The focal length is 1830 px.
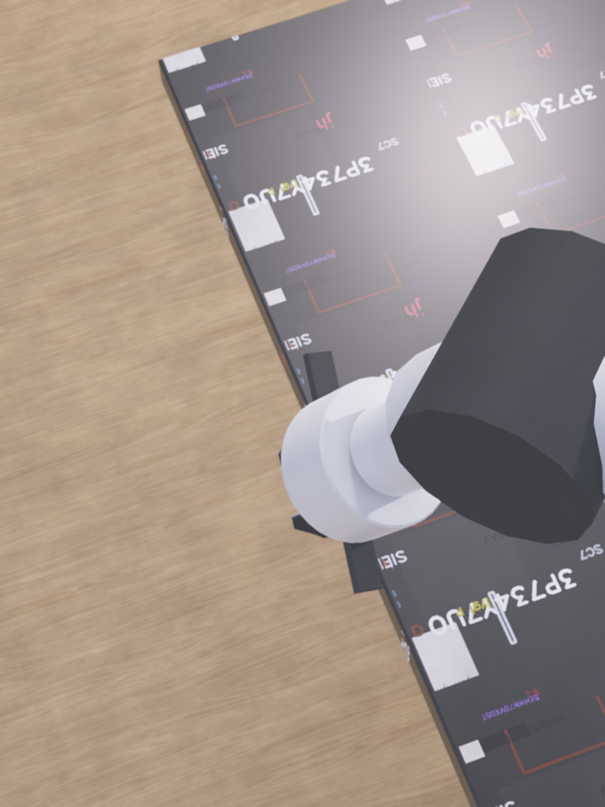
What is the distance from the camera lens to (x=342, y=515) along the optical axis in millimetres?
911

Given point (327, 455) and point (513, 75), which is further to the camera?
point (513, 75)

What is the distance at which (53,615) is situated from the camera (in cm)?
198.2

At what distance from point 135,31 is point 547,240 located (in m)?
1.675

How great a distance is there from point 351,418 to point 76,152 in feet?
4.766

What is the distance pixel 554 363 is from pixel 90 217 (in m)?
1.538

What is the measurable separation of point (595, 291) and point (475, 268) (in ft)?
1.504

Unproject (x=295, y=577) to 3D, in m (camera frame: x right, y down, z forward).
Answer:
(-0.008, 0.189, 1.991)

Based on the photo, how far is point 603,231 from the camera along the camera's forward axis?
1251mm

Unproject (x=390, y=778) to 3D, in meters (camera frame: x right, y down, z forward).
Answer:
(0.090, 0.383, 1.873)

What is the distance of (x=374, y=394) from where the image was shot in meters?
0.926

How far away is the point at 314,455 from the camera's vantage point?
0.907 m

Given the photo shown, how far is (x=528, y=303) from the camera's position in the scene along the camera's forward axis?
2.572ft

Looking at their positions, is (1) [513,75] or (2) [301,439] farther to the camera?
(1) [513,75]

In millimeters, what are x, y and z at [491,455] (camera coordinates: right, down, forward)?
(80, 22, 776)

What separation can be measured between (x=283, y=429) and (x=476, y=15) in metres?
0.811

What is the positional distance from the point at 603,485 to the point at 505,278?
0.100 meters

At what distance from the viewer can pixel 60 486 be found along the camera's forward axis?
206.1 cm

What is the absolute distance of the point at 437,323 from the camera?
122.0cm

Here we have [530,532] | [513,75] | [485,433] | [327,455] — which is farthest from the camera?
[513,75]

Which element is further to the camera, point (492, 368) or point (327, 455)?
point (327, 455)

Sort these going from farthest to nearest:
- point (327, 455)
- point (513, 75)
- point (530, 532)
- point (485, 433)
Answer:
point (513, 75)
point (327, 455)
point (530, 532)
point (485, 433)

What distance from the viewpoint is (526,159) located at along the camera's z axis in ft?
4.214
